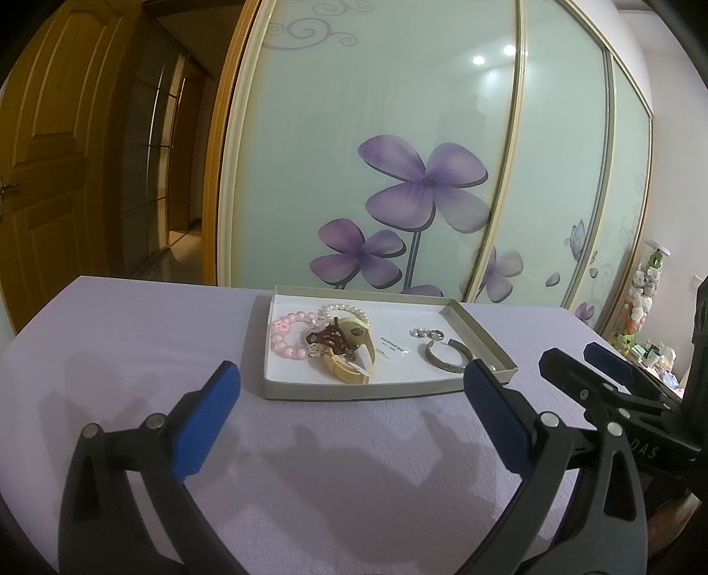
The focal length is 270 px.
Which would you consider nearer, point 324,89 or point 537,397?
point 537,397

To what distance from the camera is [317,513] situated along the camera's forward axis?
139 mm

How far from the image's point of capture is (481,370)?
0.09m

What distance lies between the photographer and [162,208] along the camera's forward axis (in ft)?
6.80

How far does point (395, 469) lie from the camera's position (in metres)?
0.18

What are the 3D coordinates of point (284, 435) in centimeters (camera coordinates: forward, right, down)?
(19.6, -5.7, 12.2)

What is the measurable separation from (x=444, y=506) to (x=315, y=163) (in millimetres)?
712

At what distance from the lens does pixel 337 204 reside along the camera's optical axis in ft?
2.31

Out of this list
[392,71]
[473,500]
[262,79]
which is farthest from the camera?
[392,71]

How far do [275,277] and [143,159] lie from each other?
187.9 centimetres

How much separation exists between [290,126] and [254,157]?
119 mm

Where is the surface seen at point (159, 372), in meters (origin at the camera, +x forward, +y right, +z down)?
(0.216, -0.197, 0.085)

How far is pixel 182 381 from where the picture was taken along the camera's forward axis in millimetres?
216

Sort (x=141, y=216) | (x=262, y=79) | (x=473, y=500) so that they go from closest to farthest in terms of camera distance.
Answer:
(x=473, y=500)
(x=262, y=79)
(x=141, y=216)

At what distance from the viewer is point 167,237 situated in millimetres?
2290

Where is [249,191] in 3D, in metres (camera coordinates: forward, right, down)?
(0.637, -0.267, -0.252)

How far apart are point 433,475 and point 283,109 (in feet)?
2.46

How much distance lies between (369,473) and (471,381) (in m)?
0.14

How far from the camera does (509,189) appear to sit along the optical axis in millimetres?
797

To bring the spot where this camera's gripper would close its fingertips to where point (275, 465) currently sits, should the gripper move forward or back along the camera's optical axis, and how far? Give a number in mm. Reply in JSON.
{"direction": "forward", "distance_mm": 38}

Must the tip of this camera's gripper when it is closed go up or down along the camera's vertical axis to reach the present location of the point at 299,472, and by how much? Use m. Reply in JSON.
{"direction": "down", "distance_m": 0.104}

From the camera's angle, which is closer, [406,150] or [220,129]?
[220,129]

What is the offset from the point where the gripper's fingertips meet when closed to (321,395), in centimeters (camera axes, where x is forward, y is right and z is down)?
(10.3, -2.8, 6.2)

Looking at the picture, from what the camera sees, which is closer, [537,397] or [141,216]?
[537,397]

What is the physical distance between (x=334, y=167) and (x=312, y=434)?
0.63m

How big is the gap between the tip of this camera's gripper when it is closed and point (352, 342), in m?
0.19

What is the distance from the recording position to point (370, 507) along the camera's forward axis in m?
0.15
